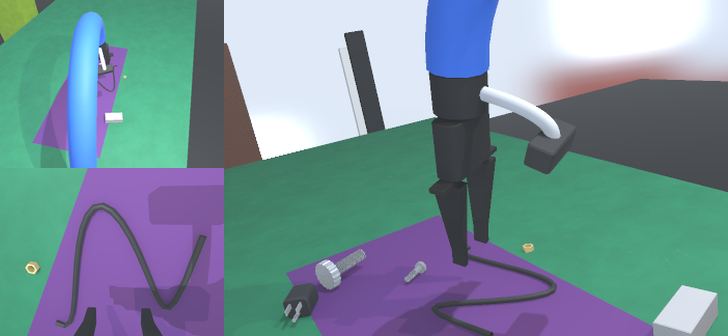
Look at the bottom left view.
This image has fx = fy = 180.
1. What planar nudge makes the fingers point straight at the nut? Answer in centimeters.
10.5cm to the left and 2.1cm up
2. how much further does the gripper need to advance to be level with the nut
Answer in centimeters.
5.9cm
